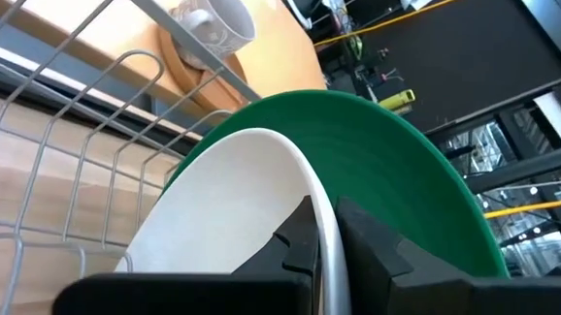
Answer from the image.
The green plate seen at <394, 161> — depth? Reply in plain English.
Depth: 6.1 inches.

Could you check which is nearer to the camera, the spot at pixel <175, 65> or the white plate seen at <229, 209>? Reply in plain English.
That would be the white plate seen at <229, 209>.

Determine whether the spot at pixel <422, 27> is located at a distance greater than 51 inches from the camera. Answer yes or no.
yes

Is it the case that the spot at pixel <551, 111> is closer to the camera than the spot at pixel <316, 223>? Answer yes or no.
no

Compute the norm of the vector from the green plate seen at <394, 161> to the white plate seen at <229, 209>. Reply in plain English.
Somewhere around 3.6 inches.

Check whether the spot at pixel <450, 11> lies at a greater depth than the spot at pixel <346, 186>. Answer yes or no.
yes

